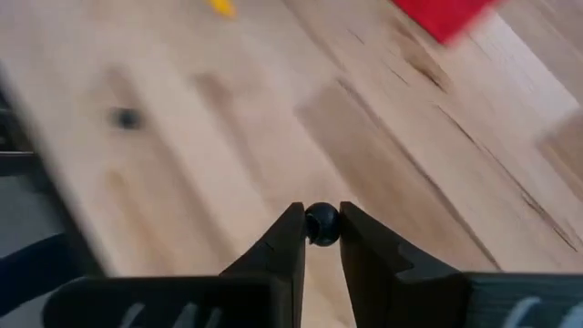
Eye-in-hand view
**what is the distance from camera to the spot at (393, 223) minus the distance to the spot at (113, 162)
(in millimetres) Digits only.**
-39

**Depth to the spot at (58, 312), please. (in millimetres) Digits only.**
36

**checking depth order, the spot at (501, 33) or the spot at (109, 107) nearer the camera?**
spot at (501, 33)

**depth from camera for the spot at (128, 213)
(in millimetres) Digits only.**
214

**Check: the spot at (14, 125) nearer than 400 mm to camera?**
yes

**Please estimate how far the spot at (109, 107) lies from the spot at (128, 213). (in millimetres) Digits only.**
81

